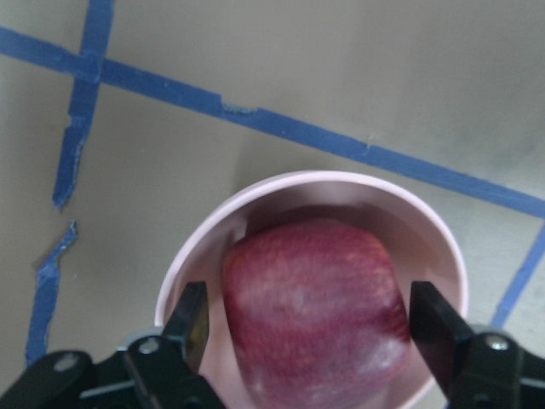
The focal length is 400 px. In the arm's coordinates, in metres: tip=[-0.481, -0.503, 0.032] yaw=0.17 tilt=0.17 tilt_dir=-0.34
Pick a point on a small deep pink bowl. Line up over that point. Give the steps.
Small deep pink bowl: pixel (421, 244)
Where the gripper would land: (308, 299)
Offset right in the image ~ 0.062 m
Offset up in the image ~ 0.007 m
Image right, in the arm's axes = (cos(yaw), sin(yaw)) = (cos(0.17), sin(0.17)) = (0.986, 0.169)
Image up, in the arm's axes = (-sin(yaw), cos(yaw)) = (-0.169, 0.986)
Move = offset right * image right + offset up * image up = 0.062 * (0.986, 0.169) + 0.007 * (-0.169, 0.986) = (0.060, 0.017) m
New position = tip + move = (-0.481, -0.503) + (0.060, 0.017) = (-0.421, -0.486) m
Length of the move = sqrt(0.060**2 + 0.017**2) = 0.062 m
Already lined up (within 0.02 m)? 0.062 >= 0.02, so no
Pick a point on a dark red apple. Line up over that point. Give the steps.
Dark red apple: pixel (315, 308)
Where the gripper would land: (308, 299)
Offset right in the image ~ 0.001 m
Offset up in the image ~ 0.004 m
Image right, in the arm's axes = (cos(yaw), sin(yaw)) = (cos(0.17), sin(0.17)) = (0.986, 0.169)
Image up, in the arm's axes = (-sin(yaw), cos(yaw)) = (-0.169, 0.986)
Move = offset right * image right + offset up * image up = 0.001 * (0.986, 0.169) + 0.004 * (-0.169, 0.986) = (0.000, 0.004) m
New position = tip + move = (-0.481, -0.503) + (0.000, 0.004) = (-0.481, -0.499) m
Length of the move = sqrt(0.000**2 + 0.004**2) = 0.004 m
Already lined up (within 0.02 m)? 0.004 < 0.02, so yes
